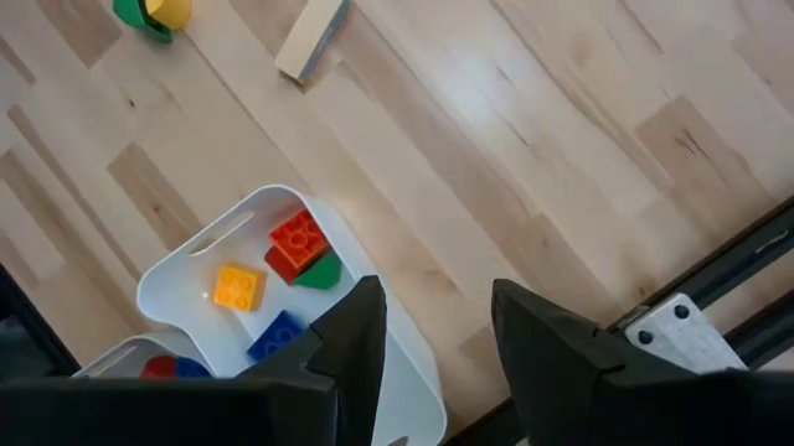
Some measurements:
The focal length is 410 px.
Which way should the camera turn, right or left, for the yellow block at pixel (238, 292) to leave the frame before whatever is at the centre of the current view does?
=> Right.
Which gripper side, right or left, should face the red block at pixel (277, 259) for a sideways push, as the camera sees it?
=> Left.
